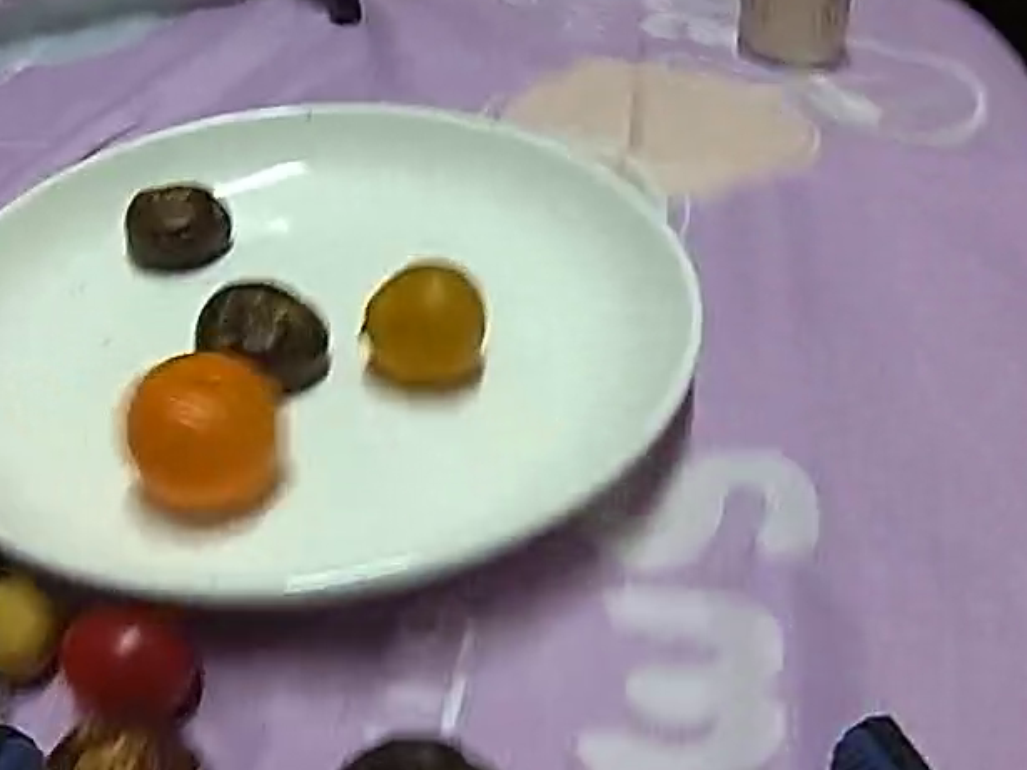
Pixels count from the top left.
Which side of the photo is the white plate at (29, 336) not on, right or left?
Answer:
right
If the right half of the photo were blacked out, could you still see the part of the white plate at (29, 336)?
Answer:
yes
